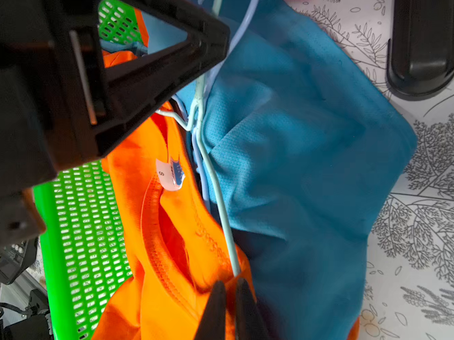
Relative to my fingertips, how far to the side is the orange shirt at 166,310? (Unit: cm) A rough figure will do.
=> From here, 4 centimeters to the left.
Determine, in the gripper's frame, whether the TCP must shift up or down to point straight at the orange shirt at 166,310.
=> The gripper should go down.
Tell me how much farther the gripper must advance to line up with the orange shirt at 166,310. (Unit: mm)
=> Close to 37 millimeters.
